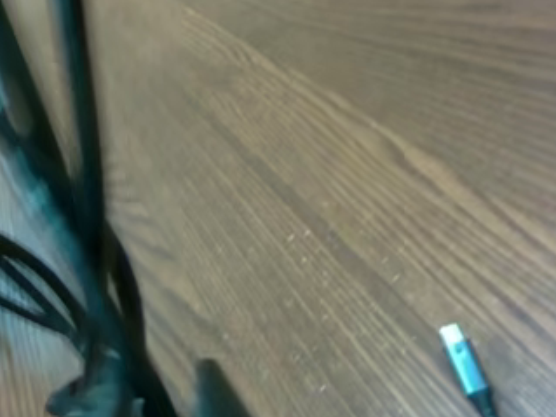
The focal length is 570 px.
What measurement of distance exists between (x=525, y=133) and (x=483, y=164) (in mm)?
29

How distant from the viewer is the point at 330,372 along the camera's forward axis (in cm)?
29.7

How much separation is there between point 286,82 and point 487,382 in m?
0.276

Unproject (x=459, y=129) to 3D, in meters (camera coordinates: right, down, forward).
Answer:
(0.106, -0.048, 0.360)

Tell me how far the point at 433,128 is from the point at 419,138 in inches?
0.42

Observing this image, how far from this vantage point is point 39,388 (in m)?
0.367

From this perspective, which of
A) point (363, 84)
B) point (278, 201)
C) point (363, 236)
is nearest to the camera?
point (363, 236)

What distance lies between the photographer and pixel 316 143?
1.324 feet

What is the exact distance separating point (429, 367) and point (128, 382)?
0.734ft

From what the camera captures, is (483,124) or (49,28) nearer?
(483,124)

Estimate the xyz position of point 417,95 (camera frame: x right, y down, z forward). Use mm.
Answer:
(90, -76, 393)

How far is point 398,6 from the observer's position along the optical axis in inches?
18.19

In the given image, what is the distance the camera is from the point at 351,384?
0.290m

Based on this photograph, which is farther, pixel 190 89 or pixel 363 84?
pixel 190 89

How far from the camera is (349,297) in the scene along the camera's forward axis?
31.9cm

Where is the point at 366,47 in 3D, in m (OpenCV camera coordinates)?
(0.066, -0.123, 0.446)

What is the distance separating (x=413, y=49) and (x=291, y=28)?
12.9 cm

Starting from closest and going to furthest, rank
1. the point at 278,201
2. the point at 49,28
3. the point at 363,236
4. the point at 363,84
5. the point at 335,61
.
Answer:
the point at 363,236 < the point at 278,201 < the point at 363,84 < the point at 335,61 < the point at 49,28

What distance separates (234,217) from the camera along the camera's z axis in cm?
39.3

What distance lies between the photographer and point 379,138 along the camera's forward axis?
38.2cm

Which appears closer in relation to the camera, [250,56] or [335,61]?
[335,61]

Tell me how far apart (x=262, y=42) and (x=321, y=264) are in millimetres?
258

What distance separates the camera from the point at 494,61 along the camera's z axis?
0.383m
